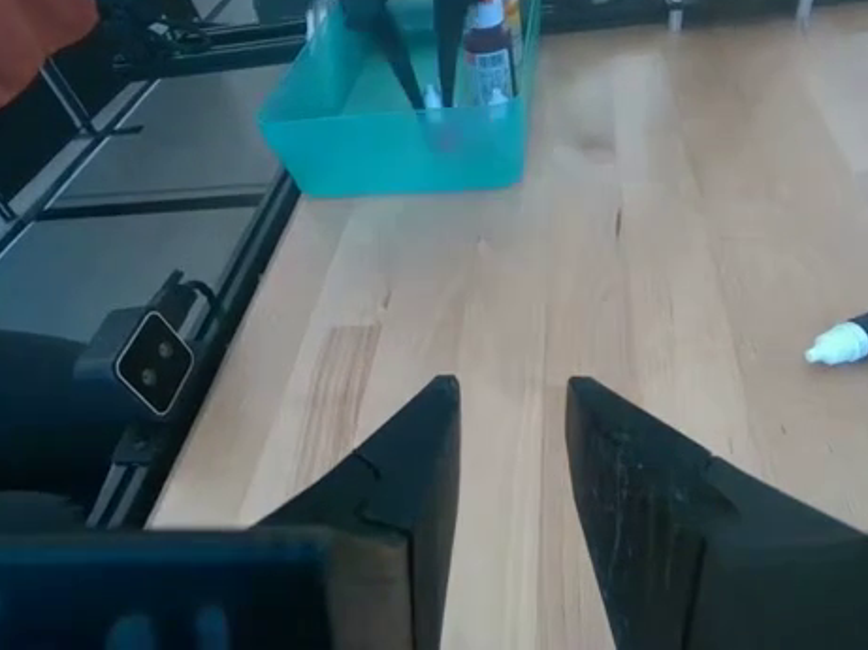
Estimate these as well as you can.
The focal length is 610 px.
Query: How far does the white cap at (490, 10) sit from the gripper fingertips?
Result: 37.9 centimeters.
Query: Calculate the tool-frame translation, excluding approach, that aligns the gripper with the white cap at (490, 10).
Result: Right: 1.0 centimeters, up: 9.9 centimeters.
